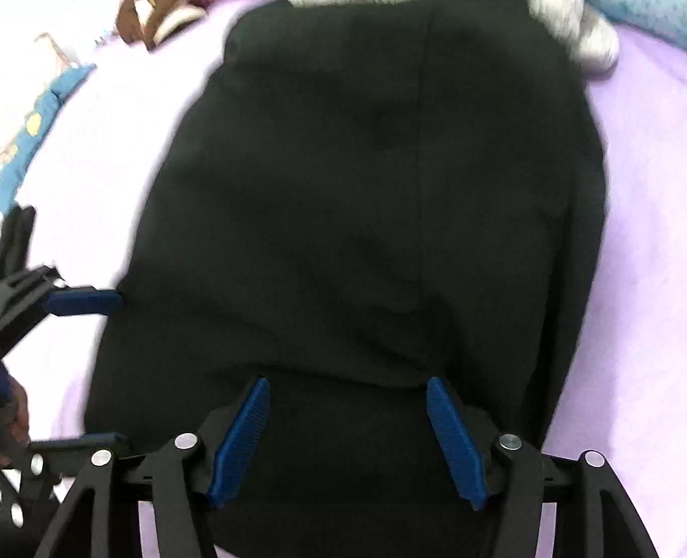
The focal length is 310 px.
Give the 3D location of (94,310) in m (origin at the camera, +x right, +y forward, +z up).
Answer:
(-0.177, 0.167, -0.018)

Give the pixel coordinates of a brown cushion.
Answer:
(162, 3)

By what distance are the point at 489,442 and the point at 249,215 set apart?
5.97 inches

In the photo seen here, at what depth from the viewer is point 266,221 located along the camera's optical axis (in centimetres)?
15.8

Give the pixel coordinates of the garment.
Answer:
(380, 194)

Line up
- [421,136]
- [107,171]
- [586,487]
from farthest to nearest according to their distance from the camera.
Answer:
[107,171], [421,136], [586,487]

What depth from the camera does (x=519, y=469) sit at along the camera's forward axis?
59 mm

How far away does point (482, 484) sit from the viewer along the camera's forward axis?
0.197ft

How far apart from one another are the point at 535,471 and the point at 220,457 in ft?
0.279

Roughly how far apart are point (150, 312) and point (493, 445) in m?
0.201

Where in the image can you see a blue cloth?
(36,134)

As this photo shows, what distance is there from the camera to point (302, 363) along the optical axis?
14.6 centimetres

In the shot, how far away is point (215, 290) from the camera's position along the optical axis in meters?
0.162

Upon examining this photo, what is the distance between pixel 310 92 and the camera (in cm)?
15.9

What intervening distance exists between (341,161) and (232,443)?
0.133m

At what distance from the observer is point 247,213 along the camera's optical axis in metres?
0.162

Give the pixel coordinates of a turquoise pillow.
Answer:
(651, 3)

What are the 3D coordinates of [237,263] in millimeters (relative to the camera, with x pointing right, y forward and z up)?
(-57, 160, 9)

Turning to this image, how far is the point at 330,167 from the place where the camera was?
0.493 feet

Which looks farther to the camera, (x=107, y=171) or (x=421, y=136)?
(x=107, y=171)

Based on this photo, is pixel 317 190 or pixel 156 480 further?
pixel 317 190
